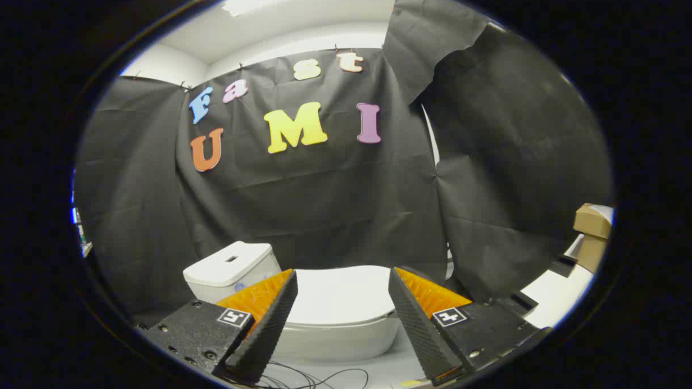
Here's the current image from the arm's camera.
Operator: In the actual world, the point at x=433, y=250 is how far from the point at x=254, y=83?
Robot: Around 201.1cm, point to point.
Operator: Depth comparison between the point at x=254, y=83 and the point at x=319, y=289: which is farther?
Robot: It's the point at x=254, y=83.
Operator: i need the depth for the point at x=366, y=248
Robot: Estimated at 125.3cm.
